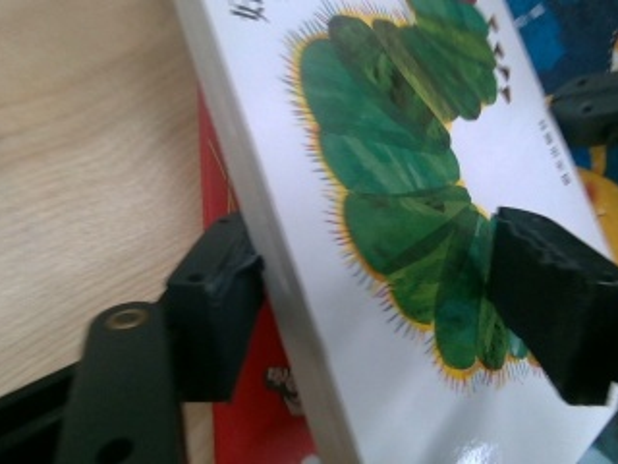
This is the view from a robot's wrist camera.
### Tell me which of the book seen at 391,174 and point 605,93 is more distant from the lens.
point 605,93

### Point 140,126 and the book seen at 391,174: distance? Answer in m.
0.095

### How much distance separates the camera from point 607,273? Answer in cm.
6.5

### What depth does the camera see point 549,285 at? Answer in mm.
74

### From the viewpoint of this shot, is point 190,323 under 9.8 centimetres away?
Yep

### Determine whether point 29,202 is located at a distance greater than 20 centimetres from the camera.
Nope

